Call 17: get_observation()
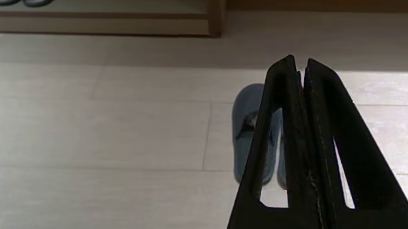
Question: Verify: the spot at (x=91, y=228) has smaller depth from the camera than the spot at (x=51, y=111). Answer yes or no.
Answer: Yes.

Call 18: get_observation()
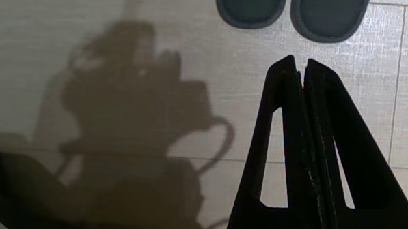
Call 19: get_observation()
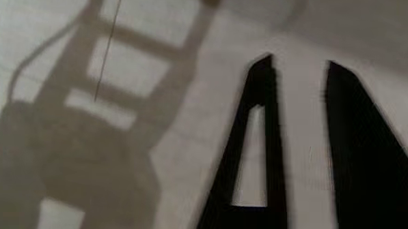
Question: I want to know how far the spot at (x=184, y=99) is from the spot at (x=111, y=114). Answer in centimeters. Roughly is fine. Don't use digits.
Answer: Eight centimetres.

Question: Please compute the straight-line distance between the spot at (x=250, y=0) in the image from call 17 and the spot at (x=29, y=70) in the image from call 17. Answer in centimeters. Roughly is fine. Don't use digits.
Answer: Sixty-four centimetres.

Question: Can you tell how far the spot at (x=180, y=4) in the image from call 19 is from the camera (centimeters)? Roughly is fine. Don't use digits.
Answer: Thirty-nine centimetres.

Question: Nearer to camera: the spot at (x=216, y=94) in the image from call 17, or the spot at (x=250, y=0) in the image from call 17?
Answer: The spot at (x=216, y=94) in the image from call 17.

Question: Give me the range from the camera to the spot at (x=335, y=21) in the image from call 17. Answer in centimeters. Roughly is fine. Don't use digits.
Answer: One hundred twenty-two centimetres.

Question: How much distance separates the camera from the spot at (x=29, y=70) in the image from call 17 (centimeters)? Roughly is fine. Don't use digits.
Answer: One hundred seventeen centimetres.

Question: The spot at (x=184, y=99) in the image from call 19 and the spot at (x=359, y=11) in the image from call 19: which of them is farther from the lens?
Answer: The spot at (x=184, y=99) in the image from call 19.

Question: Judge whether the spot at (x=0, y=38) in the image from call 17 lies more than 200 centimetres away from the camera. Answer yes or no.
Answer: No.

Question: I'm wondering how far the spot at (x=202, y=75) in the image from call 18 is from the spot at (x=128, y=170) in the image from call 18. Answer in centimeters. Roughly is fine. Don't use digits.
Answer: Fifteen centimetres.

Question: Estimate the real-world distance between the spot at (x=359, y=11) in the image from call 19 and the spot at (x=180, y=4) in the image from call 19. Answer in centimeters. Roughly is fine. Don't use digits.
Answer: Sixteen centimetres.

